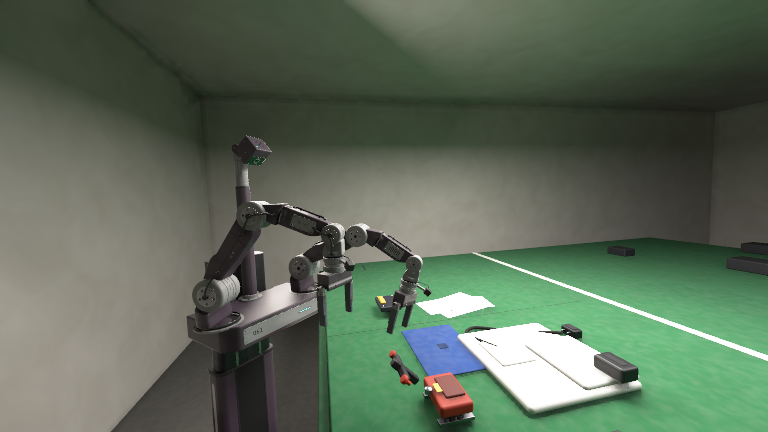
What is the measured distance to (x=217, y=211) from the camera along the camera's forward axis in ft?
13.102

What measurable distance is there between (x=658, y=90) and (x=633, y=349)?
191.36 inches

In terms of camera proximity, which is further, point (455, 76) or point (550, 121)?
point (550, 121)

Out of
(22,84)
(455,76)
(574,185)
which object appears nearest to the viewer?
(22,84)

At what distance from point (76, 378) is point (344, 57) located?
10.646 feet

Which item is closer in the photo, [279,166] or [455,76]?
[455,76]

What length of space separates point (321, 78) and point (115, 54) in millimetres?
1858

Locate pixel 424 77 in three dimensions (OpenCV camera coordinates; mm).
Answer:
(501, -1714, 3557)

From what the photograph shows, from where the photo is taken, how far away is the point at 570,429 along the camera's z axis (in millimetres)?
1013

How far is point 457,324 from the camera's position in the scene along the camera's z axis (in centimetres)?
185.2

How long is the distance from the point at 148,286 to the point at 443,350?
2582mm

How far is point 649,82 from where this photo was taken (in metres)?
4.034

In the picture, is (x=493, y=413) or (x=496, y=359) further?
(x=496, y=359)

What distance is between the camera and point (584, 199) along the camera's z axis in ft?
17.464

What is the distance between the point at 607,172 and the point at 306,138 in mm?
5471

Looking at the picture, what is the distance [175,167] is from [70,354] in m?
1.978

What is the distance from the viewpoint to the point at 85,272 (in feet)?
6.112

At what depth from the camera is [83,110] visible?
1.918 m

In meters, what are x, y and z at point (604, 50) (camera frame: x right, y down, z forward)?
(2.327, -1.746, 3.034)

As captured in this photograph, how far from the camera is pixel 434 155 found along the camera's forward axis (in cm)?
463.3

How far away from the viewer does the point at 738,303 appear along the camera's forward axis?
78.94 inches

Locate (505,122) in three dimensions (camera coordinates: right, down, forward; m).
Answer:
(2.059, -1.585, 4.872)

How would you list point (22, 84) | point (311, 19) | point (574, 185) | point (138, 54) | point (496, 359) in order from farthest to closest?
1. point (574, 185)
2. point (138, 54)
3. point (311, 19)
4. point (22, 84)
5. point (496, 359)
